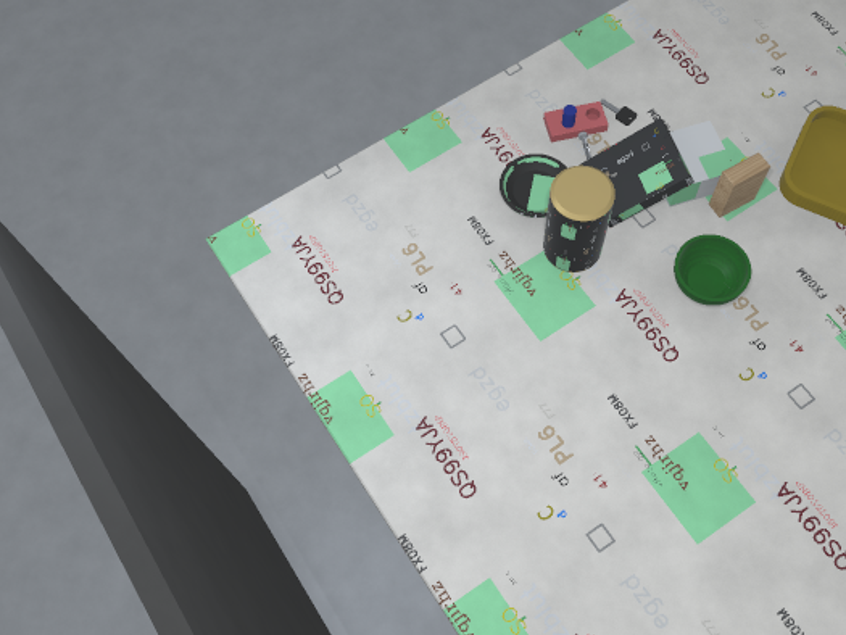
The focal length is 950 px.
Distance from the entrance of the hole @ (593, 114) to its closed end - 11 mm
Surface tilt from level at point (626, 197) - 28°
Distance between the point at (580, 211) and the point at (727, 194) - 197 mm
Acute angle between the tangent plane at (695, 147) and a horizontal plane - 0°
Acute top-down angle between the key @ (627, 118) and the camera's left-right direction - 42°
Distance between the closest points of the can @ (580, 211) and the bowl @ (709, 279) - 79 mm
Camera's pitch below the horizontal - 66°
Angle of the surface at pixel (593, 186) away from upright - 90°
